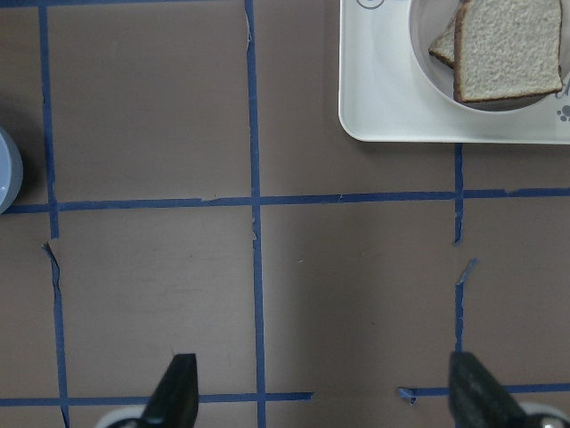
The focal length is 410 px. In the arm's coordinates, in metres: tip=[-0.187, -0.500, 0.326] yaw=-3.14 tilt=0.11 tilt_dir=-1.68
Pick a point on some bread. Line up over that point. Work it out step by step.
Bread: pixel (508, 45)
Going straight down, the gripper lands at: (297, 263)
Offset right in the image ≈ 0.234 m
Offset up in the image ≈ 0.238 m
Image right, in the arm's axes = (cos(yaw), sin(yaw)) = (cos(-3.14), sin(-3.14)) = (-1.000, -0.002)
Image up, in the arm's axes = (-sin(yaw), cos(yaw)) = (0.002, -1.000)
Move = offset right × image right + offset up × image up = 0.234 × (-1.000, -0.002) + 0.238 × (0.002, -1.000) = (-0.234, -0.238) m
New position = tip + move = (-0.187, -0.500) + (-0.234, -0.238) = (-0.421, -0.738) m
Distance to move = √((-0.234)² + (-0.238)²) = 0.334 m
Lined up before the move (within 0.02 m)? 0.334 ≥ 0.02, so no
